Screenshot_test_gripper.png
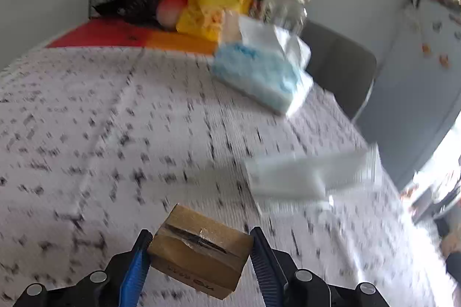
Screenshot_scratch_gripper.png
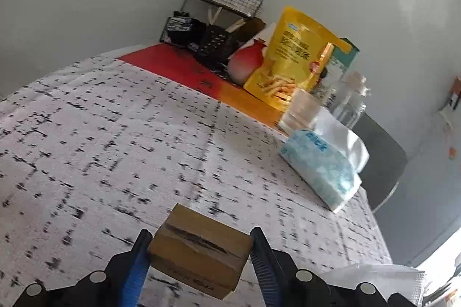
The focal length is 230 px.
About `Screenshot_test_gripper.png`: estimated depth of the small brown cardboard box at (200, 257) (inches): 4.0
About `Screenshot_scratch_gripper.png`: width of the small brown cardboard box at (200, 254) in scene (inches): 1.7
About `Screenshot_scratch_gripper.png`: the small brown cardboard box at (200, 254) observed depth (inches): 3.9
